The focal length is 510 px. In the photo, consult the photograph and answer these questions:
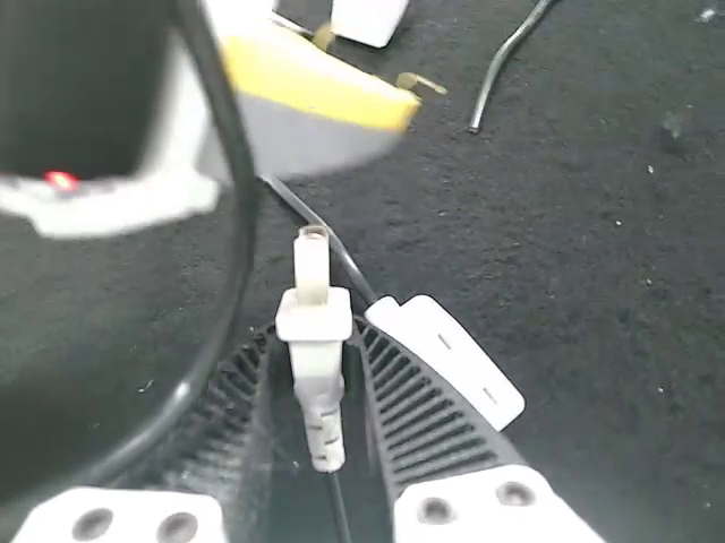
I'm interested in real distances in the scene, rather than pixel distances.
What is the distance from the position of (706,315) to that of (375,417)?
0.557 feet

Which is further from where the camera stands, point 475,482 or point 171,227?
point 171,227

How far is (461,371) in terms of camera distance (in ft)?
0.525

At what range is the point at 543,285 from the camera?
0.198m

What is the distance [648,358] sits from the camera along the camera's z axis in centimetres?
18.9

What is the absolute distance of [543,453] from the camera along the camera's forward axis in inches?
6.67

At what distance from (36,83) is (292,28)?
0.200m

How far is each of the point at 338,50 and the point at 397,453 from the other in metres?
0.220

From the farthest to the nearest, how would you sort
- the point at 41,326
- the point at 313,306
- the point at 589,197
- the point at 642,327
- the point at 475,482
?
the point at 589,197 → the point at 642,327 → the point at 41,326 → the point at 313,306 → the point at 475,482

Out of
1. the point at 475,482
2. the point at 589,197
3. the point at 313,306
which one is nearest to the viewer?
the point at 475,482

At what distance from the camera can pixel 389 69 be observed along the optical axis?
253mm

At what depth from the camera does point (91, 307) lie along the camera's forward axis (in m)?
0.179

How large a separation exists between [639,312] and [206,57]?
181mm

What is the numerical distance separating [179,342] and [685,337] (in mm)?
185

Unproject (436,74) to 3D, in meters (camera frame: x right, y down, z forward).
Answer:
(0.040, -0.094, 0.255)

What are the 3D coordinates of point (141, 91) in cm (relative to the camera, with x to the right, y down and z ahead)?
(-3.8, -3.0, 9.0)

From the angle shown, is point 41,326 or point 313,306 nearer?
point 313,306

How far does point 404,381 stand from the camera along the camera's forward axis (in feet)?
0.338

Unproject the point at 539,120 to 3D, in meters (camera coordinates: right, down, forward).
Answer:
(0.087, -0.068, 0.245)

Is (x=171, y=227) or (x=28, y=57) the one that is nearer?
(x=28, y=57)

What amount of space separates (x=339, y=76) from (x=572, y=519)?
82 millimetres

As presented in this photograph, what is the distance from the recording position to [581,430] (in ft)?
0.571

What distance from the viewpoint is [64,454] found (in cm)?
15.5
